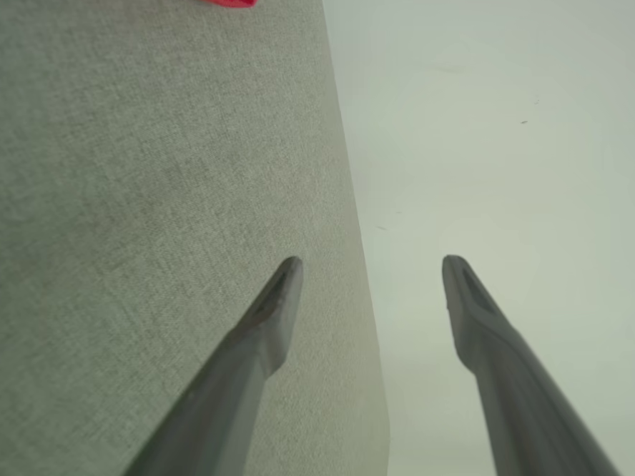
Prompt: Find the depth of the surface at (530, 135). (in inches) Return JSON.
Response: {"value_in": 20.6}

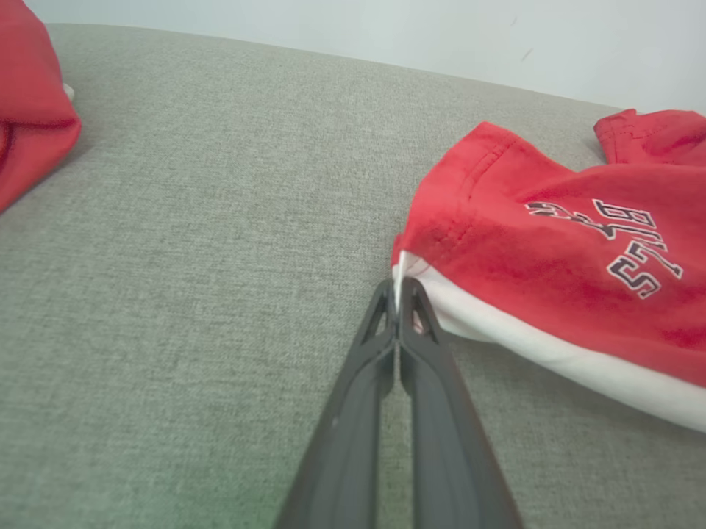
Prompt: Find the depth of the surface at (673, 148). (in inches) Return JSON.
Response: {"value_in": 9.0}

